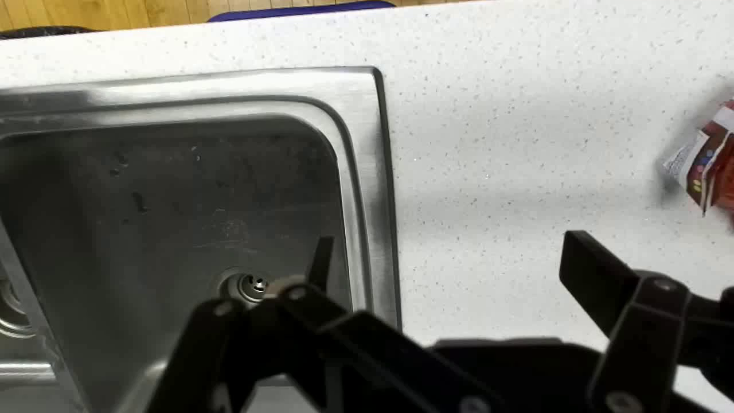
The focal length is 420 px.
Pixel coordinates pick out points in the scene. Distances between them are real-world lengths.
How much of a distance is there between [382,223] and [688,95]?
273 millimetres

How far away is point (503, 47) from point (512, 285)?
0.225 metres

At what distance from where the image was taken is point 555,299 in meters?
0.418

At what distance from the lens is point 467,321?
436 millimetres

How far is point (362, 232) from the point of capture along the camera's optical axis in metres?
0.402

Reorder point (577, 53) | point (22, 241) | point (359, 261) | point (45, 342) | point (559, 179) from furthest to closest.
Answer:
point (45, 342) → point (22, 241) → point (359, 261) → point (559, 179) → point (577, 53)

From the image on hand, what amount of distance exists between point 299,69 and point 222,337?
0.976 feet

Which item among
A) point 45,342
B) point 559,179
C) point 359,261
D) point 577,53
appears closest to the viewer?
point 577,53

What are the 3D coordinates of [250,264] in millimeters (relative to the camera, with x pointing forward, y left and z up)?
(586, 169, -87)

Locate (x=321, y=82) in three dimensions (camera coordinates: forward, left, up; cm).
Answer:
(35.2, 4.2, 10.1)

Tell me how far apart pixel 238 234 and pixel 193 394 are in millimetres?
510

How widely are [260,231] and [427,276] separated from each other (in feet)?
0.826

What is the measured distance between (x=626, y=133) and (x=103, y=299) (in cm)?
65.5

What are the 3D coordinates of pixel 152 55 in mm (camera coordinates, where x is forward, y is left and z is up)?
(360, 187, 126)

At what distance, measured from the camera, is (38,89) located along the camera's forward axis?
1.236 ft

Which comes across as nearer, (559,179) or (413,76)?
(413,76)

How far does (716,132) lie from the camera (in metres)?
0.303

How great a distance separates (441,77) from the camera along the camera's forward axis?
0.346 meters

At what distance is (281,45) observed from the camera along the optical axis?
1.140 feet

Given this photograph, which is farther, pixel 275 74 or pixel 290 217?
pixel 290 217

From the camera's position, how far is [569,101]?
345 mm

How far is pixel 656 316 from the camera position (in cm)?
9.3
